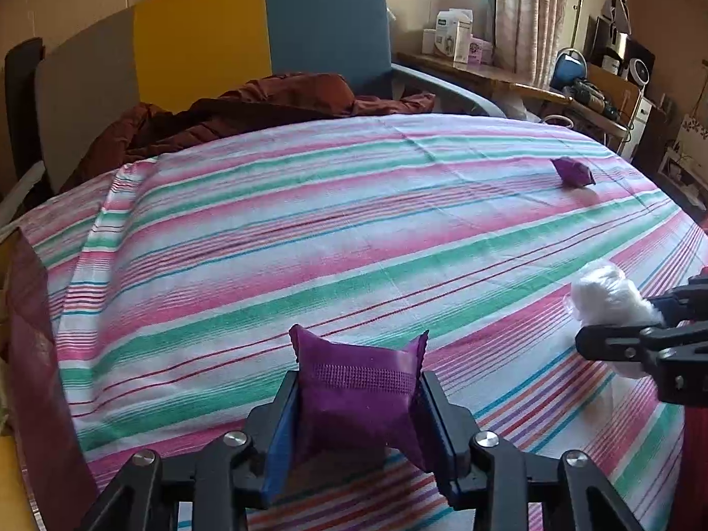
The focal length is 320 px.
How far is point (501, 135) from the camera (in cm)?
39.3
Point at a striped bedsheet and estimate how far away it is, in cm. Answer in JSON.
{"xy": [367, 229], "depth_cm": 21.7}
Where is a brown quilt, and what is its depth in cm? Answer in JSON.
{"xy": [270, 102], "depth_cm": 42.3}
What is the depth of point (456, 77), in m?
0.795
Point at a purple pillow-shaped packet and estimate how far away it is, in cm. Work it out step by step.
Location: (356, 391)
Endpoints: (300, 396), (412, 398)
Span in pixels = √((412 − 300)² + (398 − 396)²) = 112 px
Real span ≈ 3.8 cm
Distance = focal length × real span ÷ span in pixels = 320 × 3.8 ÷ 112 = 10.9 cm
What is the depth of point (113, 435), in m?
0.108
